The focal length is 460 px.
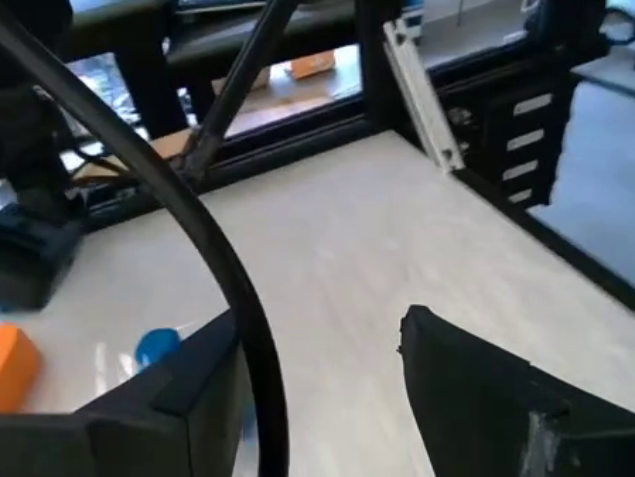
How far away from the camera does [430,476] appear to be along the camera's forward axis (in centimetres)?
22.9

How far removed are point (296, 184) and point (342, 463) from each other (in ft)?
0.894

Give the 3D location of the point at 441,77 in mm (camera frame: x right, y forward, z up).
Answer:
(138, 535, 182)

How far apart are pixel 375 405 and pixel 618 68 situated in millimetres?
2520

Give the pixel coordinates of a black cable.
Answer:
(224, 258)

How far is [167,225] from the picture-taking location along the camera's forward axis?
0.428 m

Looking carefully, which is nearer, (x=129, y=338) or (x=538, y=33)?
(x=129, y=338)

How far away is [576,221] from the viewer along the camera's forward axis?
5.016ft

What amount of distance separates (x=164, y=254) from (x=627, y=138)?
6.458ft

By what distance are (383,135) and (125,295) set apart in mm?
305

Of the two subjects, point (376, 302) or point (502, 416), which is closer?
point (502, 416)

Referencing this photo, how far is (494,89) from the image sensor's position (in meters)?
0.524

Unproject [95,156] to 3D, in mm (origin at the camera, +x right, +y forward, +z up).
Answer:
(-244, 481, 90)

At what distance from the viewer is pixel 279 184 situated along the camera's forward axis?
453 mm

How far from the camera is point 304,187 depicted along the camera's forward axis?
441 mm

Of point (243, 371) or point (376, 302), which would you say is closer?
point (243, 371)

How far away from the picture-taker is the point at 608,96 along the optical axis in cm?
208.4

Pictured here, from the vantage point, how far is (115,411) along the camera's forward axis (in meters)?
0.057
